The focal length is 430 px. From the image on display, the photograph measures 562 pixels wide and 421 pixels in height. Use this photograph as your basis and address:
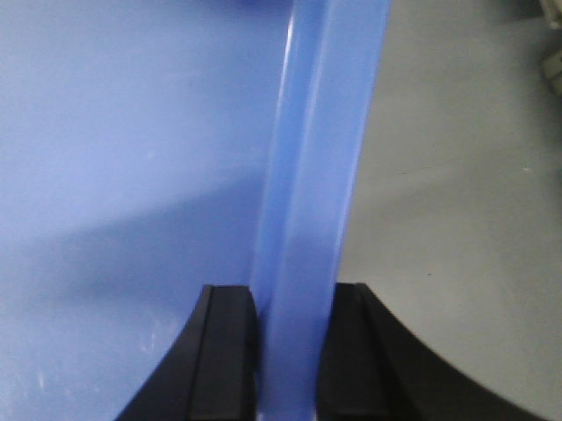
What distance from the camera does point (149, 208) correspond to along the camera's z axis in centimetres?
15.4

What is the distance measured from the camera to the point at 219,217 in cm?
15.9

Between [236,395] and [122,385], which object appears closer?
[236,395]

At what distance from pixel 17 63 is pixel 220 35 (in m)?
0.074

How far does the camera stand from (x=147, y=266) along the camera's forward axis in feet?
0.503

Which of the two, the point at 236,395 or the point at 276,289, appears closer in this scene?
the point at 236,395

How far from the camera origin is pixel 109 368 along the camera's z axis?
0.156m

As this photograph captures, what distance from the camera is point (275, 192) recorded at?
159 mm

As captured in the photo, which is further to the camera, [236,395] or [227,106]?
[227,106]

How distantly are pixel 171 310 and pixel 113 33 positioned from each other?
4.05 inches

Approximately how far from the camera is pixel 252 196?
16.3 centimetres

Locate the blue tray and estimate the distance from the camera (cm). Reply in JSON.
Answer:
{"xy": [307, 175], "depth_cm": 10.5}

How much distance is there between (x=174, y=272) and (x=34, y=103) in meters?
0.079

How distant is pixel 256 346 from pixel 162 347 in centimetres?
7.8

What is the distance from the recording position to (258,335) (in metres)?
0.100

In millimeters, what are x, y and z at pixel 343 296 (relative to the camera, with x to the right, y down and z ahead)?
(15, 23, 101)

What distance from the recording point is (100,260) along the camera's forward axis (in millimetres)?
152

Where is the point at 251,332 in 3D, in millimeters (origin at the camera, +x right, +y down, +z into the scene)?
(-6, 30, 95)
